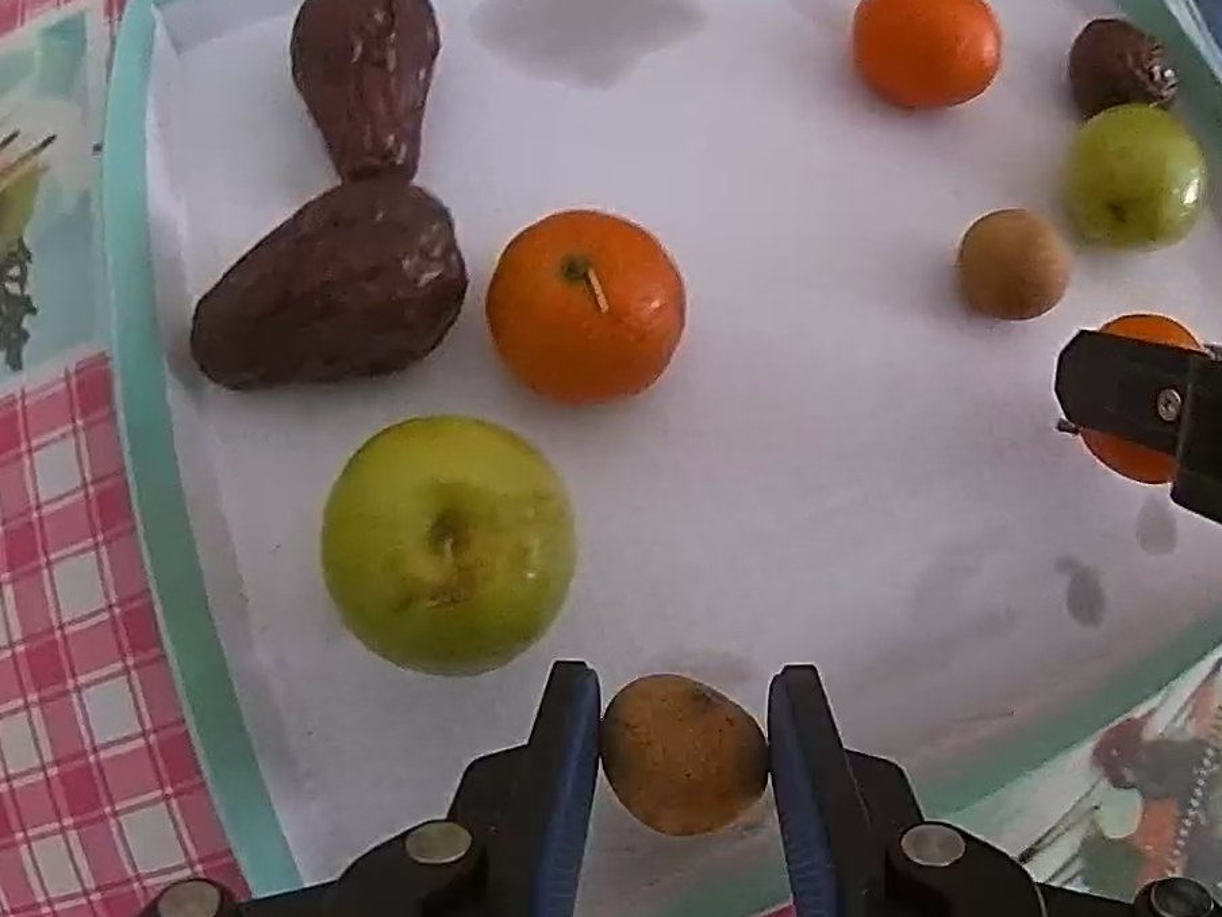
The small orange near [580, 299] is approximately 3.5 cm in width.
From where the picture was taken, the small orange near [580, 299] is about 13.8 cm away.
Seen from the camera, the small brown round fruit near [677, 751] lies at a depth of 11.5 cm.
